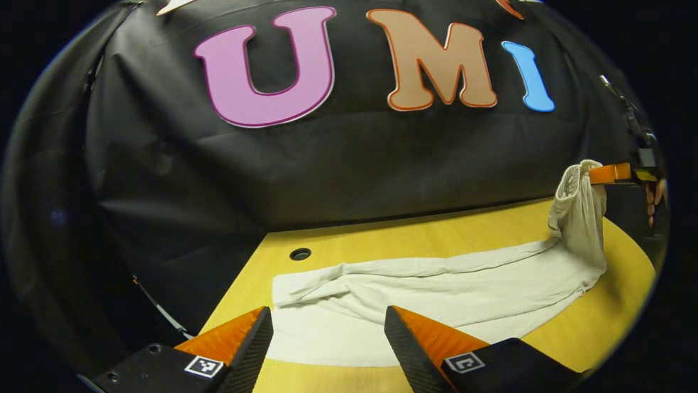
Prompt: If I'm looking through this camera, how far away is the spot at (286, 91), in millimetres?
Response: 378mm

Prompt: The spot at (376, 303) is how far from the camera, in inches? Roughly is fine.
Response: 13in

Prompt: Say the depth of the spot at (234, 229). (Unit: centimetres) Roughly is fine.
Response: 54cm

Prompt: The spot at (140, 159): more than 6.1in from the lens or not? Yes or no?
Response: yes

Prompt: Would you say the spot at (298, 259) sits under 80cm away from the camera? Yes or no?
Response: yes

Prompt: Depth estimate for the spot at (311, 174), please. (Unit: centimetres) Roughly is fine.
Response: 49cm

